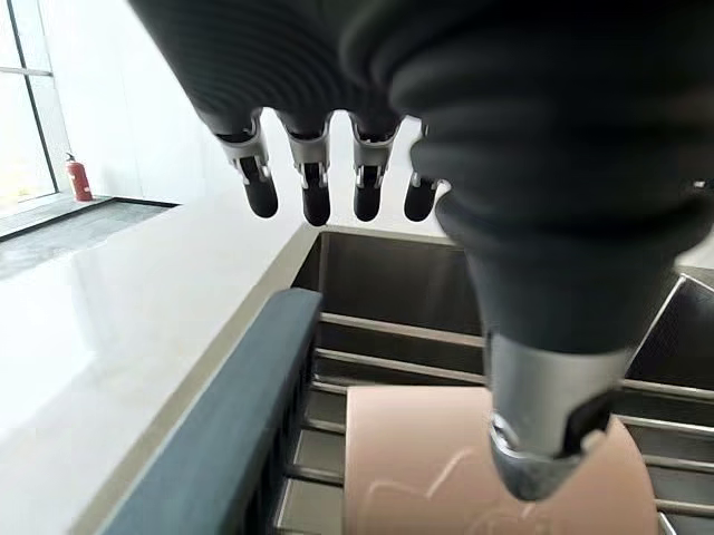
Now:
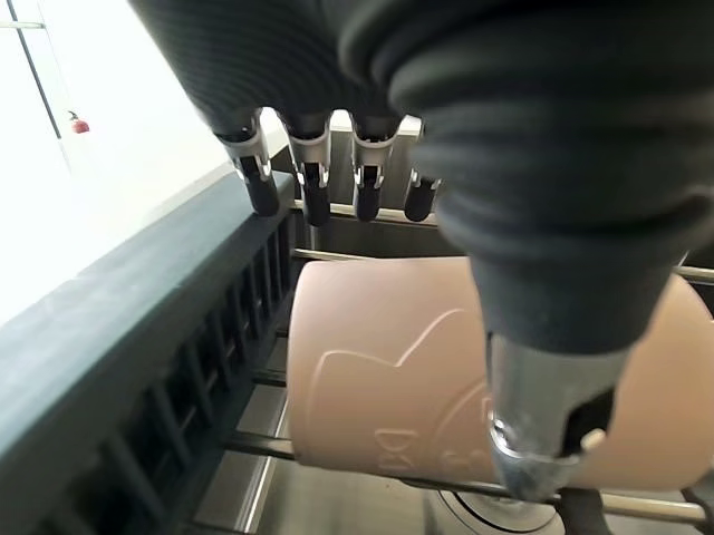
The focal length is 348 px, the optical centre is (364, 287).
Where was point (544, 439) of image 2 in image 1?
on the gripper
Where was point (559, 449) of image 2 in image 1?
on the gripper
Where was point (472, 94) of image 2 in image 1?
on the gripper
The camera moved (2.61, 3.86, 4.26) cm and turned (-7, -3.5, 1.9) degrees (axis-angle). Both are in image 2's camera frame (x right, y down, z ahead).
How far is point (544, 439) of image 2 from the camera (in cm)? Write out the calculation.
Match in image 1: it moves with the camera, so can't triangulate
Depth ≈ 6.3 cm
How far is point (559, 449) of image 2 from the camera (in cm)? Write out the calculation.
Match in image 1: it moves with the camera, so can't triangulate
Depth ≈ 6.4 cm
